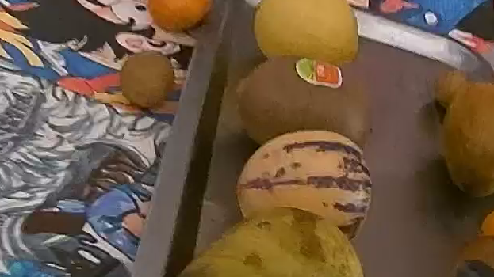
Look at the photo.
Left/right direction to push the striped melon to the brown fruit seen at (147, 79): left.
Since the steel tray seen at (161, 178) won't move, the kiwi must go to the left in the image to meet it.
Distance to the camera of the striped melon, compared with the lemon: closer.
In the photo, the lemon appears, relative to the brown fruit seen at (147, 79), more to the right.
